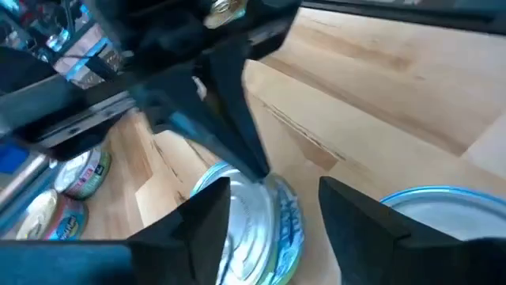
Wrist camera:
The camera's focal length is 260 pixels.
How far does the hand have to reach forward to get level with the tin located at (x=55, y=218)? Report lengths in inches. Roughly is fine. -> 6 inches
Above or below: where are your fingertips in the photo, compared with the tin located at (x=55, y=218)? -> Above
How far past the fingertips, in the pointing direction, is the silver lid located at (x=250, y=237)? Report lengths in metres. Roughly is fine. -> 0.02 metres
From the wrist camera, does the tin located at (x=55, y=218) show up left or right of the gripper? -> Left
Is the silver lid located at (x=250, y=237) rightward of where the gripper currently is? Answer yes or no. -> No
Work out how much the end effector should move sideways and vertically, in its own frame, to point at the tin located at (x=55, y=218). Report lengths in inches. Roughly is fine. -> 10 inches left, 5 inches down
